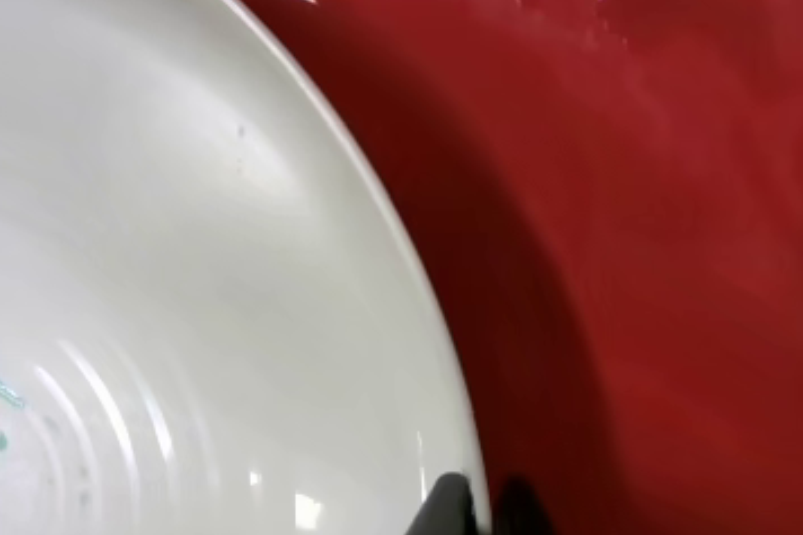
white round plate position in the image	(x=64, y=332)
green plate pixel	green plate not found
